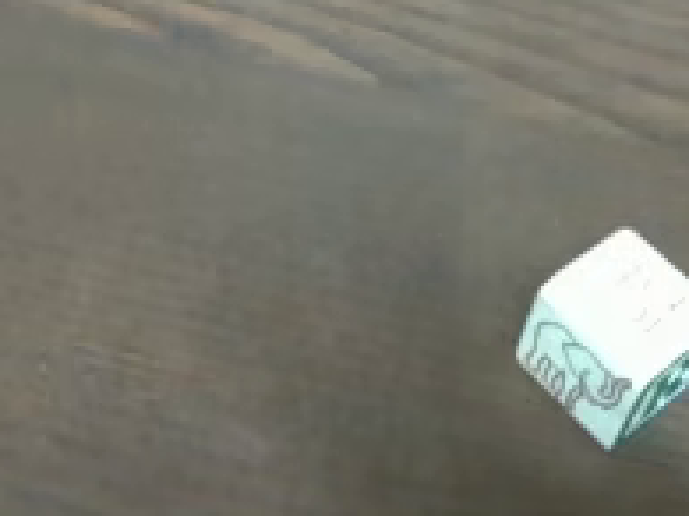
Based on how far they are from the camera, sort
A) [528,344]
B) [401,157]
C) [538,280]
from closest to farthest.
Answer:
[528,344]
[538,280]
[401,157]

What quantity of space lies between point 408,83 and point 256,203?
6.0cm

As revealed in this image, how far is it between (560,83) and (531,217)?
0.052m

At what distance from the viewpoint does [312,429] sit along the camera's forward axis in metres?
0.247

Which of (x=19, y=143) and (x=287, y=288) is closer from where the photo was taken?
(x=287, y=288)

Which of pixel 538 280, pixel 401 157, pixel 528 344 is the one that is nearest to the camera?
pixel 528 344

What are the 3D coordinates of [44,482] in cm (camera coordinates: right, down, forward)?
(-5.8, 4.4, 23.5)

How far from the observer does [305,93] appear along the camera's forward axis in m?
0.308

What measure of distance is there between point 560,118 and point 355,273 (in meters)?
0.080

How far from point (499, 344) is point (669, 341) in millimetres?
45

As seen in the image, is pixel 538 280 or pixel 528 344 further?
pixel 538 280

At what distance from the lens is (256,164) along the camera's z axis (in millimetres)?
290

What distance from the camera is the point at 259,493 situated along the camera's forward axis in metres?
0.237

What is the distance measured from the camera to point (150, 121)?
297 mm

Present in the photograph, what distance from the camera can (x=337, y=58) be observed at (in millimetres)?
317

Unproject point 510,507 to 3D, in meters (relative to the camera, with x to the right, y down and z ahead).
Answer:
(0.035, 0.052, 0.240)

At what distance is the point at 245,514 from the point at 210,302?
52 millimetres

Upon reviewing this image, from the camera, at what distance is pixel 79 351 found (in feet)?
0.833

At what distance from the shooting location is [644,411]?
0.246 meters

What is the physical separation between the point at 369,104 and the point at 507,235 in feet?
0.179

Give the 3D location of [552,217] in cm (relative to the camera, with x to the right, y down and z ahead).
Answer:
(5.4, -1.0, 28.9)

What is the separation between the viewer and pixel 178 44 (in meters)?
0.315
